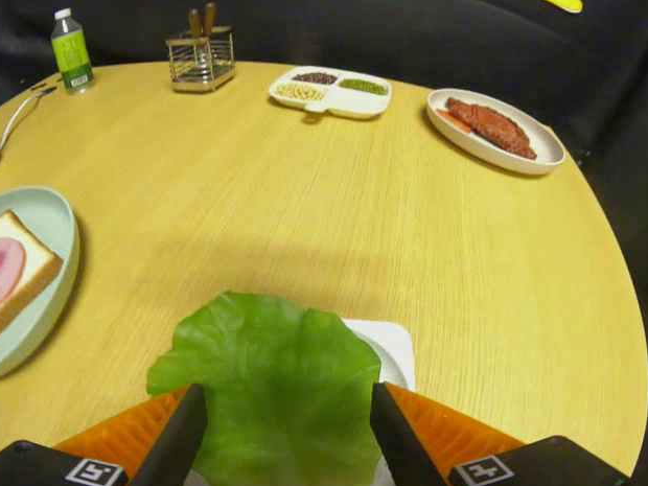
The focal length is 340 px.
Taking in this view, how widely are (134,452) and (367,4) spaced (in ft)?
2.28

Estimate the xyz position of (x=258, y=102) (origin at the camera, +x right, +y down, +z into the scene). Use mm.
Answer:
(-85, -220, 425)

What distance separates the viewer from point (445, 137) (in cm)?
39.6

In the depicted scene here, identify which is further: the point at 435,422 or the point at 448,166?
the point at 448,166

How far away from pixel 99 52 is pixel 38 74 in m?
0.30

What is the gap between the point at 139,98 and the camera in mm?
436

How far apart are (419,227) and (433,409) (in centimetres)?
19.1

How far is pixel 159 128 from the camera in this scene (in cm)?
36.7

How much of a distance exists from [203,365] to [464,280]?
0.20 meters

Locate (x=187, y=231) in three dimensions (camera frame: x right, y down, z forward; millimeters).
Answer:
(-107, -11, 255)

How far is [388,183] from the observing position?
0.32 m

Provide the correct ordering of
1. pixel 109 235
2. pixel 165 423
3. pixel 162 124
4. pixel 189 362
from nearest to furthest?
pixel 165 423 → pixel 189 362 → pixel 109 235 → pixel 162 124

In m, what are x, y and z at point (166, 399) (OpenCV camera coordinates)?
(-0.065, 0.075, 0.119)

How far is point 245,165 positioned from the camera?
1.048ft

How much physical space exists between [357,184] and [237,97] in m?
0.26

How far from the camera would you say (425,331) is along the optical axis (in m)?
0.21

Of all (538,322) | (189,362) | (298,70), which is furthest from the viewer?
(298,70)

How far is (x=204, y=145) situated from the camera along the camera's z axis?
0.34 metres

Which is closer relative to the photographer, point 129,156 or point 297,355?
point 297,355

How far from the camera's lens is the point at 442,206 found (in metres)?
0.30

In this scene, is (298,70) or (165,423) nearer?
(165,423)

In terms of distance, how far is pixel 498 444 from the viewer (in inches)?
3.22

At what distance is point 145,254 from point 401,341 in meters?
0.20
